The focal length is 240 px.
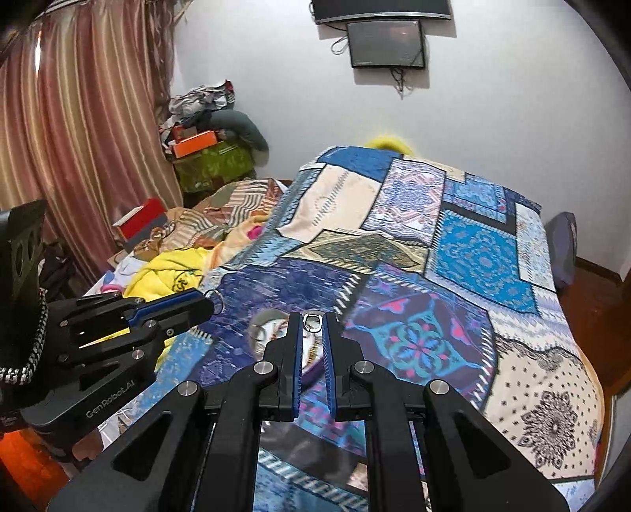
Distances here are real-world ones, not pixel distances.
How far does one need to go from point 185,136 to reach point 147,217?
2.084 ft

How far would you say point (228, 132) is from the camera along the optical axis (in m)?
1.394

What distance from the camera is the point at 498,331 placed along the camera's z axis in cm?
25.2

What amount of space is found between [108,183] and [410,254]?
186.4cm

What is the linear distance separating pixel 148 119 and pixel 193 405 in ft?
6.650

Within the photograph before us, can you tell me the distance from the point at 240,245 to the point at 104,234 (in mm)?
1442

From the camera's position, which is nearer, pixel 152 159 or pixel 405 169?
pixel 405 169

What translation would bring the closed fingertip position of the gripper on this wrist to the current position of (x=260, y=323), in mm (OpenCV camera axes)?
(-56, 37, 145)

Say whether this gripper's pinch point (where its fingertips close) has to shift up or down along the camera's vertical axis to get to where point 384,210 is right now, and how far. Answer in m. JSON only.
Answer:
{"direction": "up", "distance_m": 0.161}

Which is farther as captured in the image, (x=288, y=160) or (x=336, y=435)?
(x=288, y=160)

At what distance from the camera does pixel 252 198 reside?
41.10 inches

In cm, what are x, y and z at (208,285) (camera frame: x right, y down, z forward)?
(-17.2, 4.3, 40.0)

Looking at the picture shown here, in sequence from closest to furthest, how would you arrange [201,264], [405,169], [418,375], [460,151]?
[418,375] < [201,264] < [405,169] < [460,151]

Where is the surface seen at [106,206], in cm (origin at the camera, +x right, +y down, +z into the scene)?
(-141.4, -38.0, 125.0)

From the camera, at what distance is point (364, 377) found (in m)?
0.072

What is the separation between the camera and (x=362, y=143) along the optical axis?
131.4cm

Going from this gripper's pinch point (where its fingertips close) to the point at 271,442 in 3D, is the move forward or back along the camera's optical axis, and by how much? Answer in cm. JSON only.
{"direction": "forward", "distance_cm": 6.0}

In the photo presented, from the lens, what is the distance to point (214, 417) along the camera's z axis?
62mm

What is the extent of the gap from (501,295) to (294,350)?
1.483ft

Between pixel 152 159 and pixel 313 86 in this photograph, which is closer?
pixel 313 86

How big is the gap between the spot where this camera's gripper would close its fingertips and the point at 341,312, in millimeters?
174

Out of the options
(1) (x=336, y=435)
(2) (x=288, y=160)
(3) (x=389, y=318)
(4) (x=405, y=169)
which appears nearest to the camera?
(1) (x=336, y=435)

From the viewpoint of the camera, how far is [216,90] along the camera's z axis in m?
1.263

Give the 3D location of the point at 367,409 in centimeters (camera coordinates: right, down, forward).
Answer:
(1.9, 4.7, 6.4)

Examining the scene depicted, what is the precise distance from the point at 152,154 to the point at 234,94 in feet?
2.436

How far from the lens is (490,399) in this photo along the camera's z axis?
0.588 ft

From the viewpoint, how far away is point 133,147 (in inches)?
51.06
